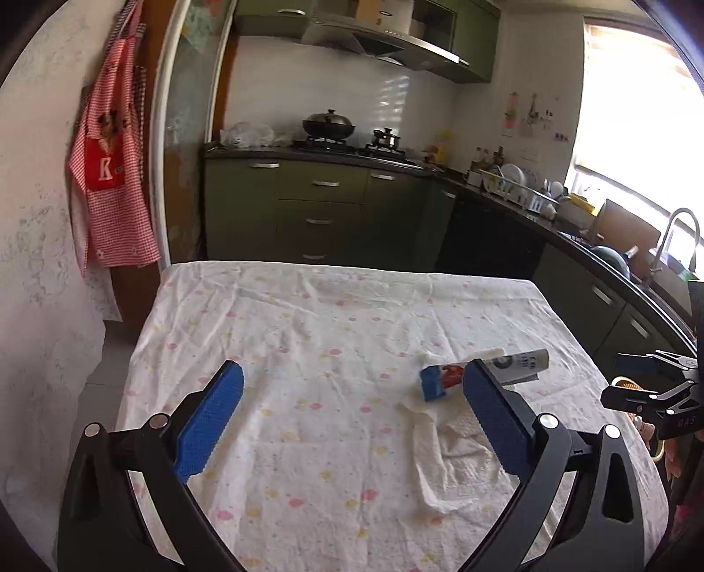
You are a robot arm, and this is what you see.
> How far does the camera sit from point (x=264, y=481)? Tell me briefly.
0.14 meters.
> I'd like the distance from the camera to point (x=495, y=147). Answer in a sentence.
Point (x=495, y=147) sits about 1.47 meters away.
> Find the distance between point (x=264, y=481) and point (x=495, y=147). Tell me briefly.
Roughly 2.02 meters in a straight line.
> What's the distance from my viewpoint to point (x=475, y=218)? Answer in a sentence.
The depth is 1.17 meters.
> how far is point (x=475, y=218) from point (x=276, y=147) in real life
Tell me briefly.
Best guess: 1.15 meters.
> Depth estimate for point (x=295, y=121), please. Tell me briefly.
Depth: 1.53 meters.
